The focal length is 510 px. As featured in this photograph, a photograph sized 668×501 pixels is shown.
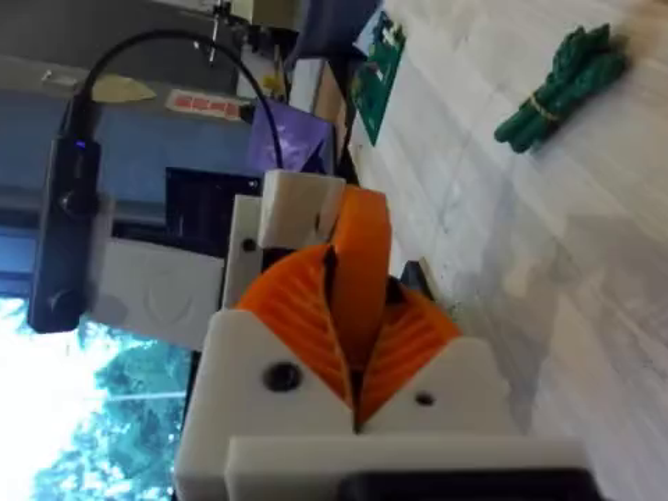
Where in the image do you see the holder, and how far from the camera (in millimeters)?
(292, 209), 232 millimeters

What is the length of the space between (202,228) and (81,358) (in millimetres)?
2038

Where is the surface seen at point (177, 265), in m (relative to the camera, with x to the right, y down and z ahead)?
(-0.095, 0.009, 0.312)

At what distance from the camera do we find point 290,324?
167 mm

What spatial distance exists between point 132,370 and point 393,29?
11.444 ft

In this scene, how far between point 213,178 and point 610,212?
1.803 metres

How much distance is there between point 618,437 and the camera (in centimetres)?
25.0

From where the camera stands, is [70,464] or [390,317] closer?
[390,317]

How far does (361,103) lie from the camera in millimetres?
802

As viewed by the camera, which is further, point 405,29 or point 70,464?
point 70,464

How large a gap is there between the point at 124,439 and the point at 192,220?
220.3 centimetres

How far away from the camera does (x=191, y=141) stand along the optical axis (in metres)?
3.067

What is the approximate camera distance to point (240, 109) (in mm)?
3287

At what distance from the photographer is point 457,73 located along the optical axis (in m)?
0.487

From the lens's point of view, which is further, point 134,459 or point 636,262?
point 134,459

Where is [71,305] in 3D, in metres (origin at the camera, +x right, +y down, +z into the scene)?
(-0.167, 0.035, 0.329)

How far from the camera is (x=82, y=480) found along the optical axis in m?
3.396

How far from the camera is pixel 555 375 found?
11.86 inches
